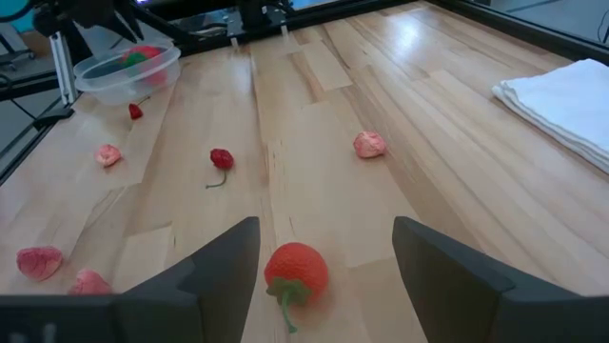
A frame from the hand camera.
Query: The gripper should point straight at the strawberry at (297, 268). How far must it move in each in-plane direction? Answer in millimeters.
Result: left by 13, down by 64
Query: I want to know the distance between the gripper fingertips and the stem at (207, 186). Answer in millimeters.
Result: 227
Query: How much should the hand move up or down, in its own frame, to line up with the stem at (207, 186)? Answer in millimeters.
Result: down by 65
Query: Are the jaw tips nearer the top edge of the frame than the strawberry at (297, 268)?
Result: yes
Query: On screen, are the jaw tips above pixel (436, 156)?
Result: no
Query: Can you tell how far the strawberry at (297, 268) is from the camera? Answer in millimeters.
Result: 187
